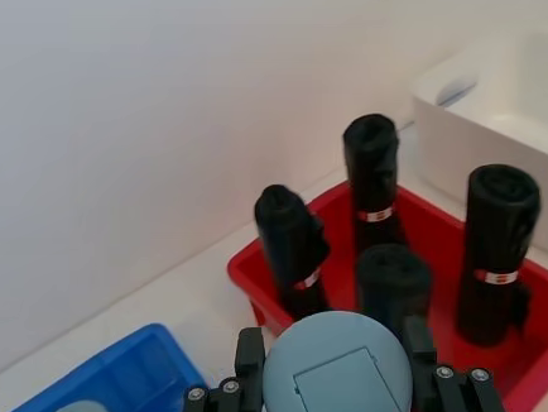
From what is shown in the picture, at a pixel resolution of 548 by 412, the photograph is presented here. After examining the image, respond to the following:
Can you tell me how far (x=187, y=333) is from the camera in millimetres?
479

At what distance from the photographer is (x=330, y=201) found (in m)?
0.471

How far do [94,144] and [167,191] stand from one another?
8.9 centimetres

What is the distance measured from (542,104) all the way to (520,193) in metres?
0.345

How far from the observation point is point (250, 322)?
0.474m

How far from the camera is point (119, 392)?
39.8cm

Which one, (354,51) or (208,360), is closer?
(208,360)

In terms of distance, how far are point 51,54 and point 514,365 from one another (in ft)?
1.405

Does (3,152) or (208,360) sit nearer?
(3,152)

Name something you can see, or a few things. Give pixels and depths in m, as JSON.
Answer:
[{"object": "pale blue lid", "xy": [333, 377], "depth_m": 0.169}]

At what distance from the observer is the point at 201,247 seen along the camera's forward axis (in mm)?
551

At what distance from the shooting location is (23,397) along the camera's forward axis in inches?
18.06

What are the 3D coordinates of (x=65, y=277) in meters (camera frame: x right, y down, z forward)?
(-0.188, 0.064, 0.468)

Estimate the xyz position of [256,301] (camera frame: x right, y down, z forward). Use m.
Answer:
(-0.013, 0.075, 0.401)

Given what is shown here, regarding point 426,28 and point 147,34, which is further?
point 426,28

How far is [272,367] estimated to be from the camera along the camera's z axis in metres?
0.175

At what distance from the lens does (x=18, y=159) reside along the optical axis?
0.390 meters
